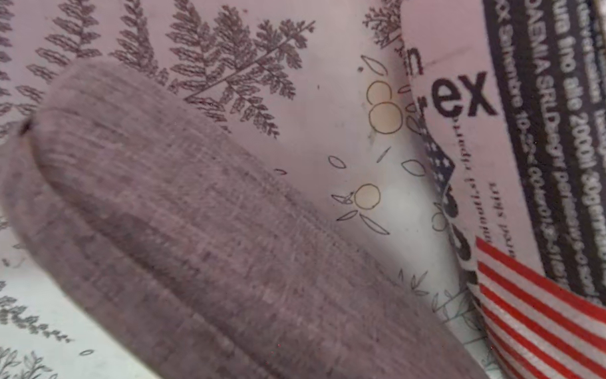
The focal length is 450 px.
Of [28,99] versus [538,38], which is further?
[28,99]

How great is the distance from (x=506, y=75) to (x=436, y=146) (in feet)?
0.10

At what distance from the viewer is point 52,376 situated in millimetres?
143

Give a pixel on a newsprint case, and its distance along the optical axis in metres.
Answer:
[562,165], 0.089 metres

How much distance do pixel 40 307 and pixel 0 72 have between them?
0.06 metres

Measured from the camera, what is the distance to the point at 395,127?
5.42 inches

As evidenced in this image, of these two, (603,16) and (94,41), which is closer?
(603,16)

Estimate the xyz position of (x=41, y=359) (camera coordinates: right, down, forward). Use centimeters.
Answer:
(-7.3, 4.4, 14.2)

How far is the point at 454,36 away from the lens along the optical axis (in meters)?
0.10

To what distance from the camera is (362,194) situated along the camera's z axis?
141 millimetres

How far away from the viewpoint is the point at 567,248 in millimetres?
95

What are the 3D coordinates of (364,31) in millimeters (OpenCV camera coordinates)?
(19, -45, 131)

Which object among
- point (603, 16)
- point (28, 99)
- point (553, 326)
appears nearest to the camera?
point (603, 16)

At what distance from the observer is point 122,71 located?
0.11 m

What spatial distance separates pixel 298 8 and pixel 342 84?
0.03 meters

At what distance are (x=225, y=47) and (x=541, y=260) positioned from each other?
0.326 feet

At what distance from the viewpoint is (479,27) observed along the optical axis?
3.55 inches

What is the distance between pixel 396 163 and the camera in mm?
140

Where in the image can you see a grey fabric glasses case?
(229,262)
